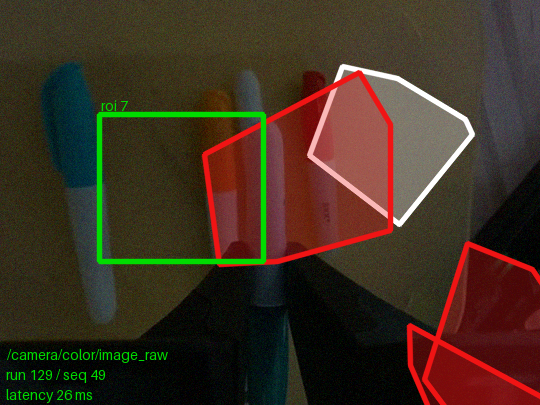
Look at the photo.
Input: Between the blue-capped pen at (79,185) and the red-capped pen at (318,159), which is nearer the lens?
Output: Of the red-capped pen at (318,159) and the blue-capped pen at (79,185), the lower depth value goes to the blue-capped pen.
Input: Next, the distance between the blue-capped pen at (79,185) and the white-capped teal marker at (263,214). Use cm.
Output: The distance of the blue-capped pen at (79,185) from the white-capped teal marker at (263,214) is about 6 cm.
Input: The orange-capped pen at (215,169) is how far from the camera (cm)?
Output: Seen from the camera, the orange-capped pen at (215,169) lies at a depth of 14 cm.
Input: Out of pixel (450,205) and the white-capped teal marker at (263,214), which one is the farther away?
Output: Between the white-capped teal marker at (263,214) and pixel (450,205), the one that lies farther from the camera is pixel (450,205).
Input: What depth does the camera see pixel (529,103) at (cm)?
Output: The camera sees pixel (529,103) at a depth of 27 cm.
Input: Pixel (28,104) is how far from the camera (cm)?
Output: Looking through the camera, pixel (28,104) is about 11 cm away.
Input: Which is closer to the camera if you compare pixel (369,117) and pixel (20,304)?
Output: Out of pixel (369,117) and pixel (20,304), closest to the camera is pixel (20,304).
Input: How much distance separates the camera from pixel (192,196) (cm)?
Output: The distance between the lens and pixel (192,196) is 15 cm.
